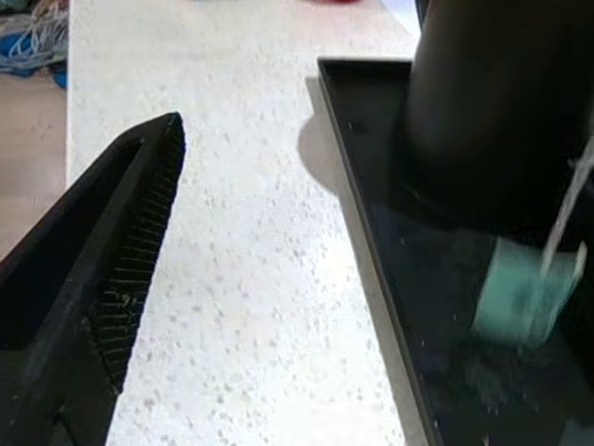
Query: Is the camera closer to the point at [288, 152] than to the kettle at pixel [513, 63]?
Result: Nope
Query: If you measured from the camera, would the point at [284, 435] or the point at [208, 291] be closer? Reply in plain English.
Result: Of the point at [284, 435] and the point at [208, 291], the camera is closer to the point at [284, 435].
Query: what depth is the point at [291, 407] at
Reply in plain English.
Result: From the lens, the point at [291, 407] is about 35.1 cm away.
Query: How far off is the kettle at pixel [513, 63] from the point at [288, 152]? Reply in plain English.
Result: The distance from the point at [288, 152] to the kettle at pixel [513, 63] is 18.0 cm.
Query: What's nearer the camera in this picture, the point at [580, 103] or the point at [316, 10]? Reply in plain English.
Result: The nearer to the camera, of the point at [580, 103] and the point at [316, 10], is the point at [580, 103].
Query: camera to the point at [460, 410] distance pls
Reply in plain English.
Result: The distance from the camera to the point at [460, 410] is 34.6 cm.
